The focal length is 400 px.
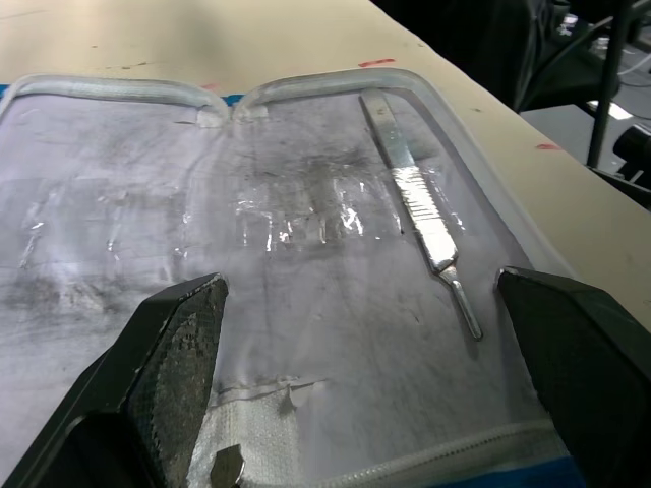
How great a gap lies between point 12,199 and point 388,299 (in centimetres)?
11.3

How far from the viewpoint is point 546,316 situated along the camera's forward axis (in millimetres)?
79

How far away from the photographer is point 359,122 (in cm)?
15.2

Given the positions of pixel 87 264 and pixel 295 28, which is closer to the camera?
pixel 87 264

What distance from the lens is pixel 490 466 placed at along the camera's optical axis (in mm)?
74

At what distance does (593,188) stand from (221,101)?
0.465 ft

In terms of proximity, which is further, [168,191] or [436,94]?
[436,94]

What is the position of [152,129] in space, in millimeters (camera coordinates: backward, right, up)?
(-145, -64, 41)

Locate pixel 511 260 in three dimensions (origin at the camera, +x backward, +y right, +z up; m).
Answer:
(-0.106, 0.049, -0.005)

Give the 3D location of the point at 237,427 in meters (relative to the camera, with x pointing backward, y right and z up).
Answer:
(-0.078, -0.017, -0.036)

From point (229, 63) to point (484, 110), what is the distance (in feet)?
0.41

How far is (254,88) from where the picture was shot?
6.62 inches

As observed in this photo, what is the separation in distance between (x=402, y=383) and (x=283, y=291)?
0.117 feet

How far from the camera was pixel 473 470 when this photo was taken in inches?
2.89

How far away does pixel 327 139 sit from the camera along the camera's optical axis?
144 mm

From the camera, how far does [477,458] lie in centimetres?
7.4

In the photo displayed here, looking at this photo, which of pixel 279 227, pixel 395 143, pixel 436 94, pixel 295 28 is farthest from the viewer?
pixel 295 28

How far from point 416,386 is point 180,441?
1.83 inches

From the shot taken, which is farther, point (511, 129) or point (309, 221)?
point (511, 129)

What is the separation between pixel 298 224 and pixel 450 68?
0.14 m

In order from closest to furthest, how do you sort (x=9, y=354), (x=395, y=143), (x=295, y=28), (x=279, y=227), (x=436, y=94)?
(x=9, y=354) → (x=279, y=227) → (x=395, y=143) → (x=436, y=94) → (x=295, y=28)

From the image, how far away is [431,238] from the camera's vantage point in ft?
0.37

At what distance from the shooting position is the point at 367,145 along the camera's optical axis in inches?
5.56
